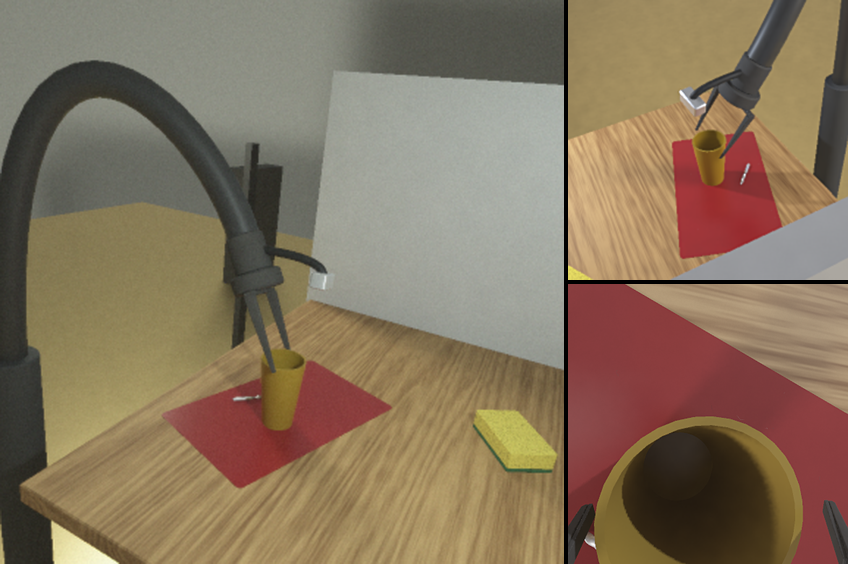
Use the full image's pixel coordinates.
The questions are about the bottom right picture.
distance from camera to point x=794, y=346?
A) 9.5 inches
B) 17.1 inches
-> A)
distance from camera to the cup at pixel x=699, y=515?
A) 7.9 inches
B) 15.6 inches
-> A)
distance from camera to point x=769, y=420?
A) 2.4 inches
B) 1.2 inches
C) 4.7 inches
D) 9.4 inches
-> D)
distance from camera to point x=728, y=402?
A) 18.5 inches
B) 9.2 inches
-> B)
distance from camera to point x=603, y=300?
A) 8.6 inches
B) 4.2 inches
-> A)
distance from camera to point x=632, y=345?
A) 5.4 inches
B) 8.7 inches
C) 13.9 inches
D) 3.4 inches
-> B)
